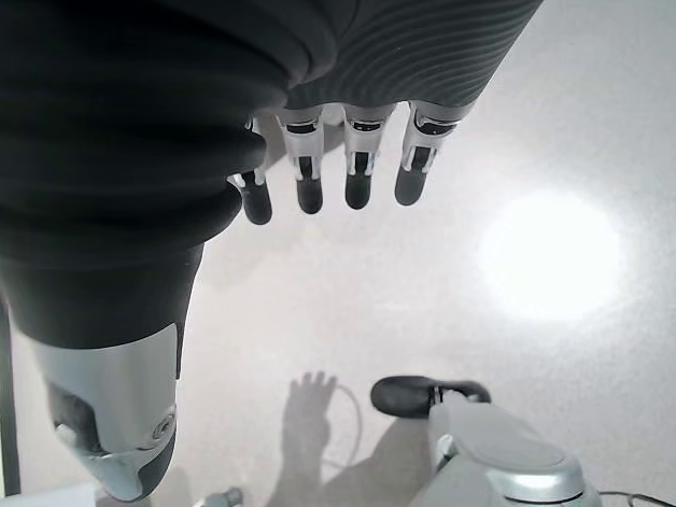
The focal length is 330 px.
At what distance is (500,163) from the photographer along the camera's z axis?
1.982 ft

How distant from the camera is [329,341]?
646mm

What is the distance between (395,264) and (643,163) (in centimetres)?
43.0

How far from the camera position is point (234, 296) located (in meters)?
0.732

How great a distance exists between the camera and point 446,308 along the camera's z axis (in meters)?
0.588

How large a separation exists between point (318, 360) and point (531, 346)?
14.78 inches

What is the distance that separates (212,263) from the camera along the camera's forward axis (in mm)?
769

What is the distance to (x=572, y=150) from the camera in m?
0.568

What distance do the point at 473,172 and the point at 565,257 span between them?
0.696ft

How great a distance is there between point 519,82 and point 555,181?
21.0 cm

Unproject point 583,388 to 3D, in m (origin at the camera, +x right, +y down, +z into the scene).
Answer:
(0.375, 0.206, 0.500)

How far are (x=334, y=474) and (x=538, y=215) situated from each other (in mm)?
586

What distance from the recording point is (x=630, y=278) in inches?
19.87

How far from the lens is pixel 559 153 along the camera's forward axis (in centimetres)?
57.5

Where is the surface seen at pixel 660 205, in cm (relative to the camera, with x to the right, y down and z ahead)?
(50.2, -7.6, 51.1)

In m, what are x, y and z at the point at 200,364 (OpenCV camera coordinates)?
(-0.306, 0.248, 0.724)

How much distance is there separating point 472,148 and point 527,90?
0.144 meters

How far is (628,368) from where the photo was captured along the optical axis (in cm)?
48.7
